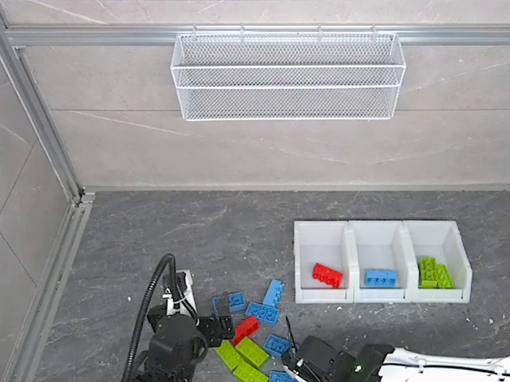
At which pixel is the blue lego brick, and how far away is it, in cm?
(374, 277), 103.6 cm
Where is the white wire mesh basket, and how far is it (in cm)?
(371, 82), 90.1 cm
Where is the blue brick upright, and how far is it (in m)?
(274, 295), 0.999 m
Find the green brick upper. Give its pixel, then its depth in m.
(252, 353), 0.929 m
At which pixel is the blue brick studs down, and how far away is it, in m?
(268, 315), 0.976 m
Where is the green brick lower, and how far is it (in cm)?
(257, 380), 89.4 cm
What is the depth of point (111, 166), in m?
1.221
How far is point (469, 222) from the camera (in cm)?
117.2
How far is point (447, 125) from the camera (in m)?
1.121
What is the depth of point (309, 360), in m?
0.681
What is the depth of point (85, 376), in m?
0.917
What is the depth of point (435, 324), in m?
0.987
